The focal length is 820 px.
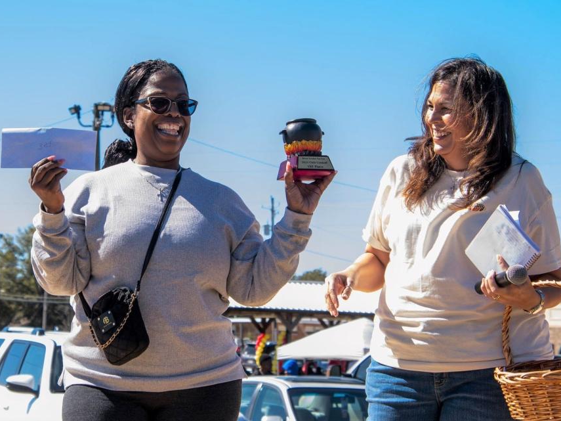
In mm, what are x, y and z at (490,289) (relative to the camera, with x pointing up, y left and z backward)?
(-243, -643, -2513)

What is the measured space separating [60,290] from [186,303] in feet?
1.44

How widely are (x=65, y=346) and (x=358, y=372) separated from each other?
947 cm

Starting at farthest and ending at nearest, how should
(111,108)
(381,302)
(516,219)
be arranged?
(111,108)
(381,302)
(516,219)

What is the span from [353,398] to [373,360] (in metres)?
4.74

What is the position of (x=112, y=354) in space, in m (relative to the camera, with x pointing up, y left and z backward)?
(-0.47, 0.55, -2.69)

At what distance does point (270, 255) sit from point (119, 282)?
0.54 metres

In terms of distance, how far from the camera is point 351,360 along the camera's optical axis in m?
19.5

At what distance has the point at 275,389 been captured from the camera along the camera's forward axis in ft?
25.0

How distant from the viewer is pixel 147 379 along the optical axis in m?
2.71

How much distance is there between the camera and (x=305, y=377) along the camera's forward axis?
27.4 feet

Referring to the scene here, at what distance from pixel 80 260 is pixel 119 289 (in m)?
0.20

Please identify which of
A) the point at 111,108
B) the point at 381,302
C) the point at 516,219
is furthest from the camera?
the point at 111,108

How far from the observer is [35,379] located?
756 centimetres

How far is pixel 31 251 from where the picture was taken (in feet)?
9.21

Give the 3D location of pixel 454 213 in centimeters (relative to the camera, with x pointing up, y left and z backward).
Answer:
(-1, -60, -284)

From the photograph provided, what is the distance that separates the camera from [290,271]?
2971 mm

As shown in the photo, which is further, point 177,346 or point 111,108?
point 111,108

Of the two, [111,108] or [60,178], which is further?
[111,108]

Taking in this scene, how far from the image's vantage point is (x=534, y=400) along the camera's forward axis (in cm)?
245

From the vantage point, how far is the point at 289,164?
289 centimetres

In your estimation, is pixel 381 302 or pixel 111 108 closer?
pixel 381 302

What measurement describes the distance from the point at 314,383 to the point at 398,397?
5040mm
